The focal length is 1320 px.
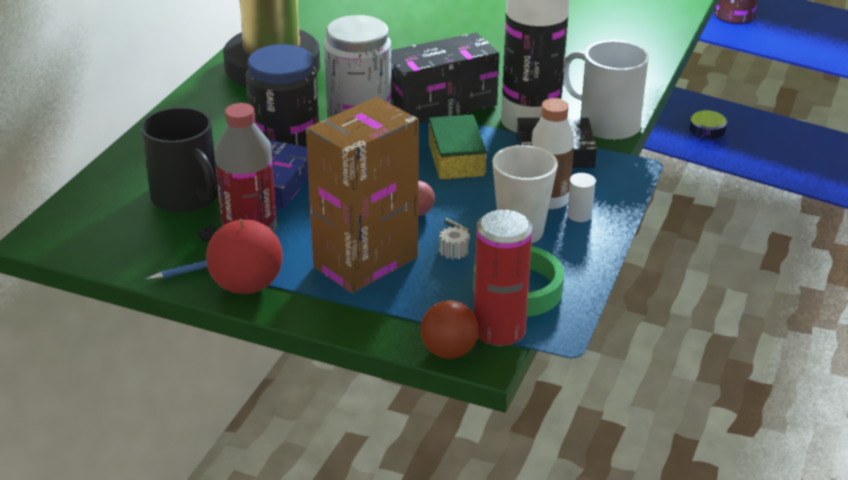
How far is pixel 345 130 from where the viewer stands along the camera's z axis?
131.9 centimetres

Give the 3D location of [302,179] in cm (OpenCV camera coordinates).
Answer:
(-14.3, -7.1, 155.0)

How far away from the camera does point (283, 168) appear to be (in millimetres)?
1531

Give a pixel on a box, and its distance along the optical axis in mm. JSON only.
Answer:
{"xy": [363, 192], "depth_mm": 1328}

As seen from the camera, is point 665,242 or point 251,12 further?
point 665,242

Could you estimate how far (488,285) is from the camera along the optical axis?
4.180 ft

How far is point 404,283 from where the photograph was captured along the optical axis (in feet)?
4.598

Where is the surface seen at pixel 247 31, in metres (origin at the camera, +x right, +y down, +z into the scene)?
(-0.232, -0.274, 1.735)

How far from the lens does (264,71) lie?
154.9cm

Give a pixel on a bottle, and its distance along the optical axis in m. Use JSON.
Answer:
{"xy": [245, 170], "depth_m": 1.405}

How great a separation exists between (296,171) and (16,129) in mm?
340

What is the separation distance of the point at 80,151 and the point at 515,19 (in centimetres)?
58.4

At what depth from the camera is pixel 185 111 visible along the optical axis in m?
1.520

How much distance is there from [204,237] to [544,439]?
101.1 centimetres

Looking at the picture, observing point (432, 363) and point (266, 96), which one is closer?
point (432, 363)

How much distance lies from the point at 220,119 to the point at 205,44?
295 millimetres

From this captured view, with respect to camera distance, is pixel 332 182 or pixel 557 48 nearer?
pixel 332 182

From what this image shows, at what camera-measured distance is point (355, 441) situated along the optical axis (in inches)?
90.11

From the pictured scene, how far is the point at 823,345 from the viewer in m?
2.509
